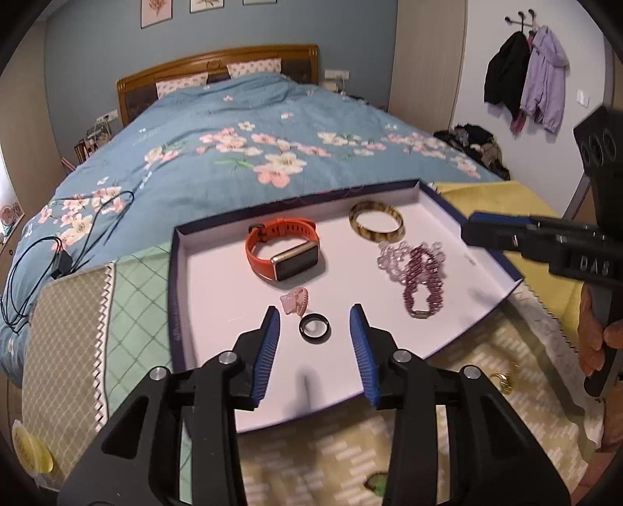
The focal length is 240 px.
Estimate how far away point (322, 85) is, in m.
1.923
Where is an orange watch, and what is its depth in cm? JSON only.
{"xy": [301, 257], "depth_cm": 19.7}
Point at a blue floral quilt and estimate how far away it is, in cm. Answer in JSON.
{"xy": [297, 134], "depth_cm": 75.6}
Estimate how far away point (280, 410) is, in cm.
12.8
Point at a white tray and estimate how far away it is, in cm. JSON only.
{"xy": [217, 299], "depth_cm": 18.5}
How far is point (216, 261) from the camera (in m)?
0.214
